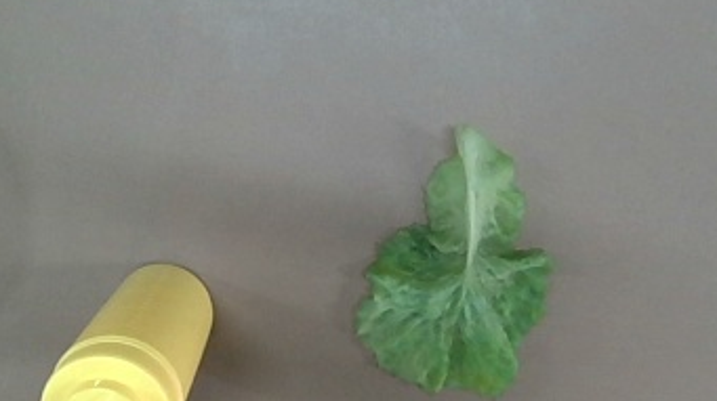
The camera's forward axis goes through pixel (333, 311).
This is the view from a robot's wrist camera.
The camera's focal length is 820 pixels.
How many cm is the yellow squeeze bottle from the camera along each axis? The axes are x right, y forward, z up; give signed x, y, z.
[-9.8, 36.5, -3.7]
Along the camera axes (x right, y forward, z up), how far is the leaf from the camera in each direction? Give signed values in cm.
[7.4, 51.3, 0.3]
